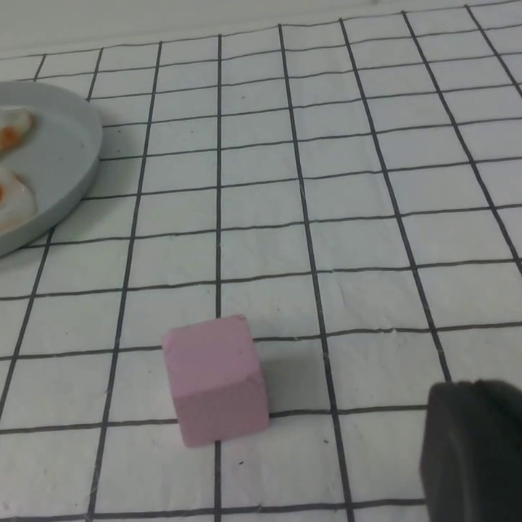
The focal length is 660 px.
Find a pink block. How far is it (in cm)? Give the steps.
Location: (211, 354)
Edges: (202, 323), (229, 438)
Apparent size = √((229 − 202)² + (438 − 323)²) = 118 px
True size ≈ 4.7 cm
Depth = focal length × true size / apparent size = 660 × 4.7 / 118 = 26.3 cm
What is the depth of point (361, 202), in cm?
35.8
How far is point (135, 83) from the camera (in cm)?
48.7
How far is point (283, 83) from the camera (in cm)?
46.1
